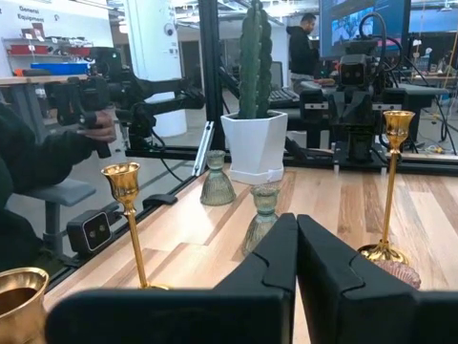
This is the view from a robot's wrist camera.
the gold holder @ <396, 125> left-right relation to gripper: right
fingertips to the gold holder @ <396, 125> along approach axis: 23.9 cm
